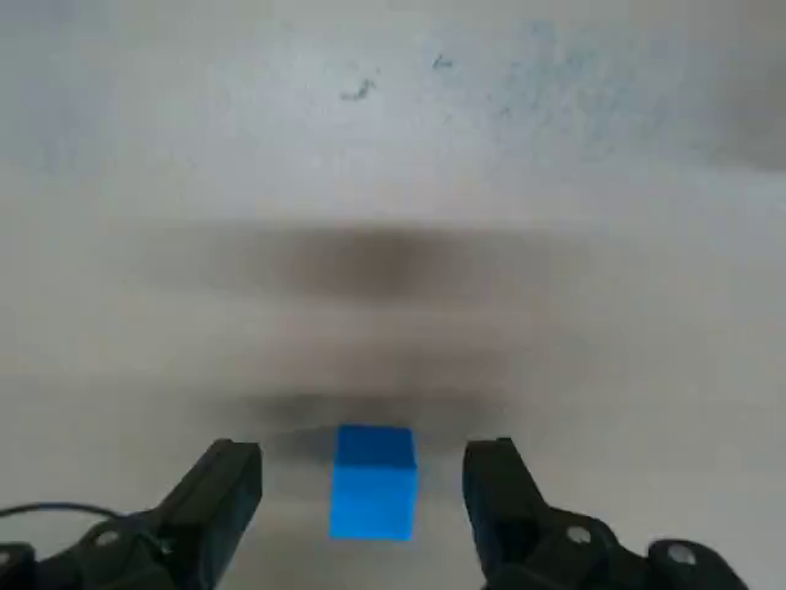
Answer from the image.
the blue magnetic block width (real) (centimeters) = 3.5
the blue magnetic block distance to camera (centimeters) = 19.5
